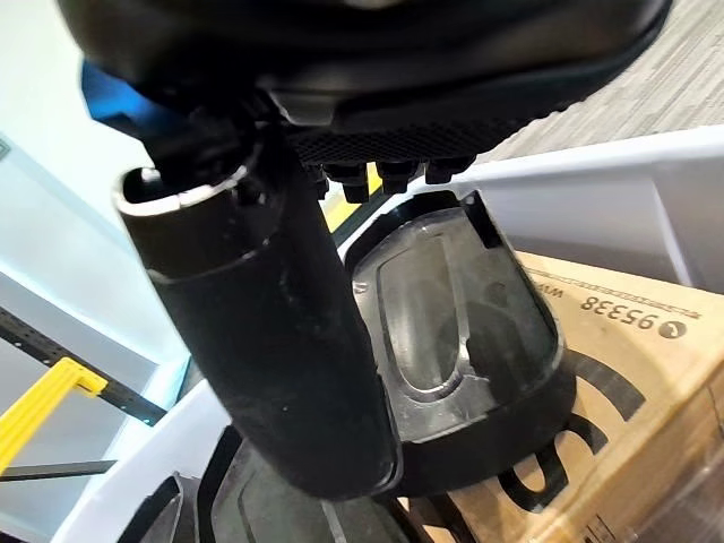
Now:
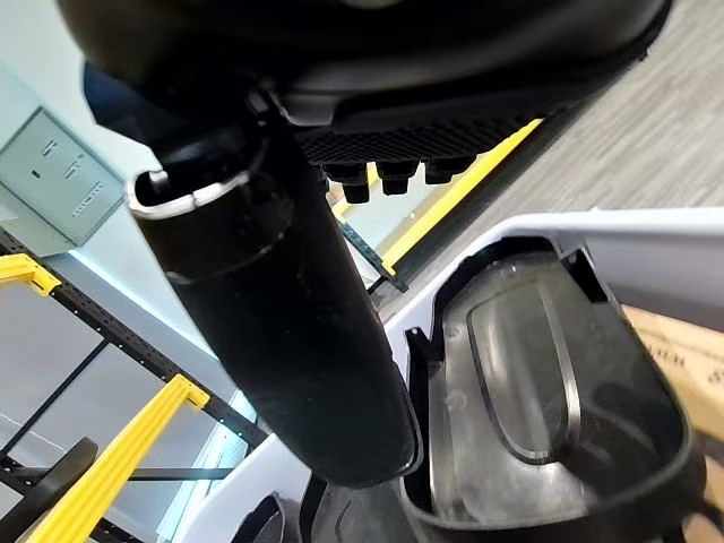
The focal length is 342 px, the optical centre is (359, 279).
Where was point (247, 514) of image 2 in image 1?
[145, 498]
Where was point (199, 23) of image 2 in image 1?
on the gripper
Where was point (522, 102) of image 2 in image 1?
on the gripper
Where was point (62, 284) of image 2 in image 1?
out of view
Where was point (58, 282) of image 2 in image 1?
out of view
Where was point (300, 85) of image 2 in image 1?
on the gripper
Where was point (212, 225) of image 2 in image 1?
on the gripper
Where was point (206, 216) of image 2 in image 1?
on the gripper
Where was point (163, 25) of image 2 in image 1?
on the gripper
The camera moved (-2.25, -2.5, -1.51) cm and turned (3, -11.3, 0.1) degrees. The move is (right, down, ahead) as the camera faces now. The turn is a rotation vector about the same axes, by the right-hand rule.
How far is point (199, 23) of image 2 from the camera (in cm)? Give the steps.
Same point in image 1: it moves with the camera, so can't triangulate
Depth ~ 4.3 cm
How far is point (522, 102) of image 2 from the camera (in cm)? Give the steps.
Same point in image 1: it moves with the camera, so can't triangulate
Depth ~ 5.3 cm
